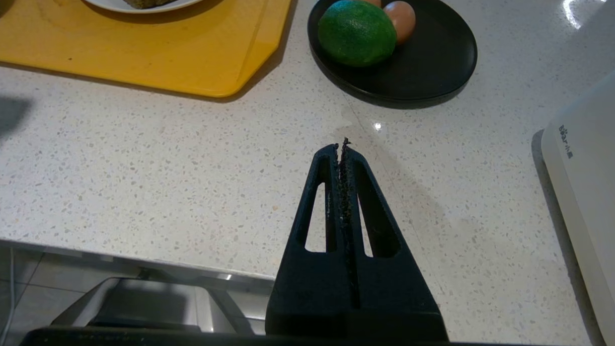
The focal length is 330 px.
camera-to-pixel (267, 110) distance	31.7 centimetres
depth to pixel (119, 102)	30.9 centimetres
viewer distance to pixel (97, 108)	30.5 centimetres
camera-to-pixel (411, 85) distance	33.5 centimetres
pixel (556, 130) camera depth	28.5 centimetres
